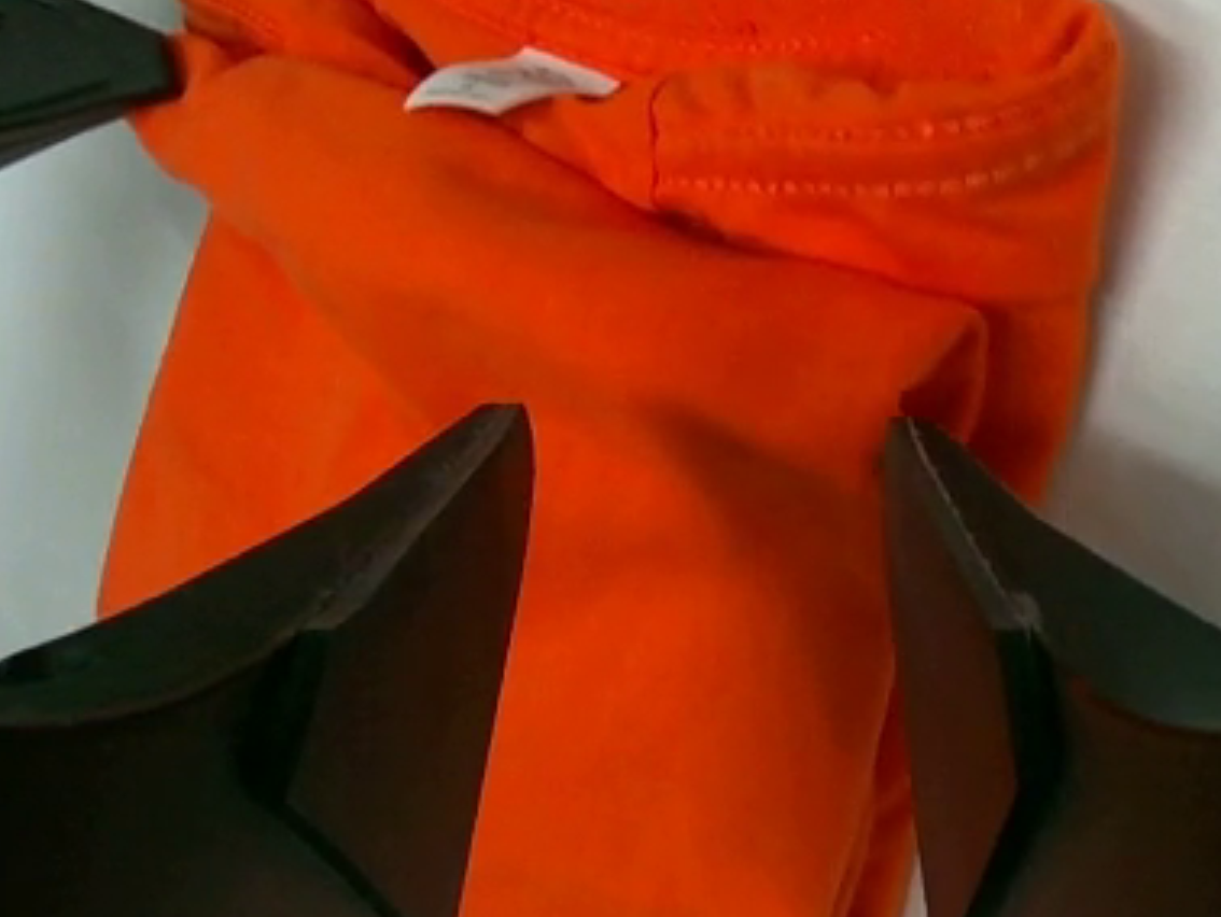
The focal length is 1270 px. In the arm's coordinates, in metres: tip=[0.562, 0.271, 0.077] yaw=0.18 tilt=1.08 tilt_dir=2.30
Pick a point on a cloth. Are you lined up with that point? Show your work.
Cloth: pixel (815, 230)
Where the gripper would land, going straight down: (837, 428)
Offset right in the image ≈ -0.010 m
Offset up in the image ≈ 0.026 m
Image right, in the arm's axes = (cos(yaw), sin(yaw)) = (cos(0.18), sin(0.18)) = (0.984, 0.179)
Image up, in the arm's axes = (-sin(yaw), cos(yaw)) = (-0.179, 0.984)
Move = offset right × image right + offset up × image up = -0.010 × (0.984, 0.179) + 0.026 × (-0.179, 0.984) = (-0.014, 0.024) m
Target = tip + move = (0.562, 0.271) + (-0.014, 0.024) = (0.548, 0.295) m
Distance to move = √((-0.014)² + 0.024²) = 0.028 m
Lined up (within 0.02 m)? 0.028 ≥ 0.02, so no
